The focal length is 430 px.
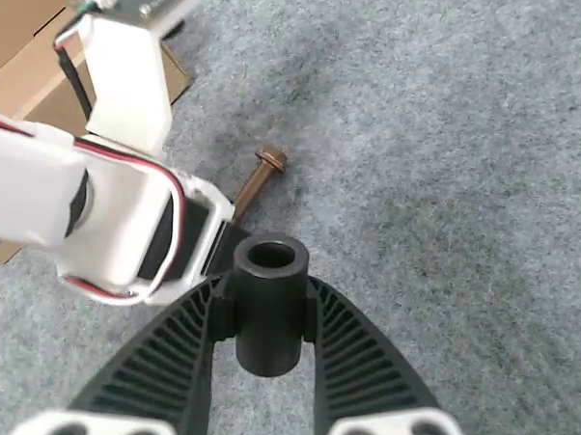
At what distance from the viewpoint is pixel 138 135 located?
14.8 cm

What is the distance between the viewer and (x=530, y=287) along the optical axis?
19.7cm

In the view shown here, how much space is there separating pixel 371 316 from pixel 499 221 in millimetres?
78

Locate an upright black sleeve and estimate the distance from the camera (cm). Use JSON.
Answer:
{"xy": [267, 300], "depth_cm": 11.5}

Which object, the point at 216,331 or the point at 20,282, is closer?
the point at 216,331

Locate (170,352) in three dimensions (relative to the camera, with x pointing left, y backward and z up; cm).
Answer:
(2.6, -9.4, -2.9)

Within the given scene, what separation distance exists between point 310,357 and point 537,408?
10.0cm

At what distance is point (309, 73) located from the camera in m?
0.279

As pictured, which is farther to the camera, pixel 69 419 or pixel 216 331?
pixel 216 331

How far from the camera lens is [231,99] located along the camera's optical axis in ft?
0.962

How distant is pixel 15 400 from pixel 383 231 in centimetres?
23.9

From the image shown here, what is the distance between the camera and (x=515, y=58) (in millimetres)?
238

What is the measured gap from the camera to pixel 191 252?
0.170m

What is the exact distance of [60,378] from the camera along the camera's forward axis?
25.8cm

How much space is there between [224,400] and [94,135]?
0.474ft

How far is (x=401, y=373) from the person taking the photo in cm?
8.9

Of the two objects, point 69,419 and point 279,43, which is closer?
point 69,419

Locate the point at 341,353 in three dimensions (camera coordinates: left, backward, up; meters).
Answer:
(-0.011, -0.097, -0.030)

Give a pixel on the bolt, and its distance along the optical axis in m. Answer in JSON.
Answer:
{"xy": [259, 179], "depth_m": 0.257}
